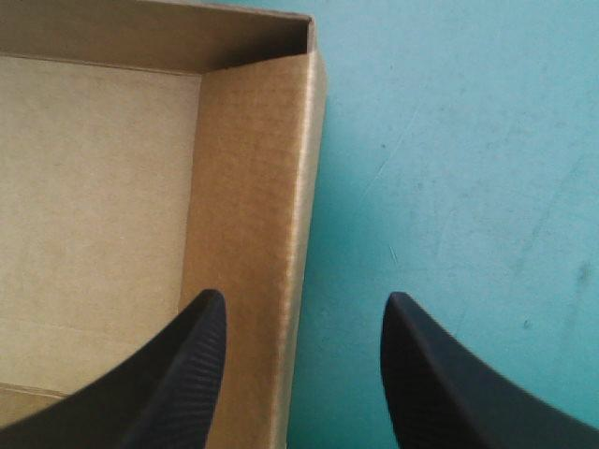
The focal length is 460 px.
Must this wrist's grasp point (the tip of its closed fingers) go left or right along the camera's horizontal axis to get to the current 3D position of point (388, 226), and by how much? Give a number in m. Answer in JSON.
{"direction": "right", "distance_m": 0.046}

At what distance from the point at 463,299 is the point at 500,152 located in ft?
0.26

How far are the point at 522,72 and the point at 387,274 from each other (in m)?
0.12

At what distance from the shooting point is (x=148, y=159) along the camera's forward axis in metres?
0.25

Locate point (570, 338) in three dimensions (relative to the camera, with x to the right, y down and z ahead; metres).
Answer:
(0.139, 0.069, 0.239)

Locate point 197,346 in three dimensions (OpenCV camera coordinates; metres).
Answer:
(-0.020, 0.029, 0.093)

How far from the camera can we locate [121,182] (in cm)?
24.8

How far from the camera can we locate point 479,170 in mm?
238

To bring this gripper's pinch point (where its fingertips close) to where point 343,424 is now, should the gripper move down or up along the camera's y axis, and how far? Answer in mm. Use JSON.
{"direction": "down", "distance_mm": 86}

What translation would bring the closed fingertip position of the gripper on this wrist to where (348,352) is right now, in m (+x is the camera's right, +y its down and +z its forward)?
(0.025, 0.047, 0.124)

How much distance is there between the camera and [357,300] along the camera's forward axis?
24.5cm

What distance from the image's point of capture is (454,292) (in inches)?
9.51

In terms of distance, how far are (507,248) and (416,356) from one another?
0.559 ft

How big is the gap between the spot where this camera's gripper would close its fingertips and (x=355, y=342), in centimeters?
13.3

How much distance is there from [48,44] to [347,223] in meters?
0.17

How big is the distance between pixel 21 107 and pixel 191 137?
0.09m

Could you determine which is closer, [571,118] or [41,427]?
[41,427]

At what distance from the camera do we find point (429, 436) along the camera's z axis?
84 millimetres

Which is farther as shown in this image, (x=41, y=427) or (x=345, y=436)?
(x=345, y=436)

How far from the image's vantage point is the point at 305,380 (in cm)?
24.8

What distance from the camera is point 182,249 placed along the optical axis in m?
0.25

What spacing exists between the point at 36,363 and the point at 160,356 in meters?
0.21

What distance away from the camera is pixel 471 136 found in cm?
23.8

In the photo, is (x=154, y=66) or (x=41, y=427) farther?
(x=154, y=66)

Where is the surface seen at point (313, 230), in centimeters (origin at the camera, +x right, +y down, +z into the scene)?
(0.8, 1.5, 24.4)
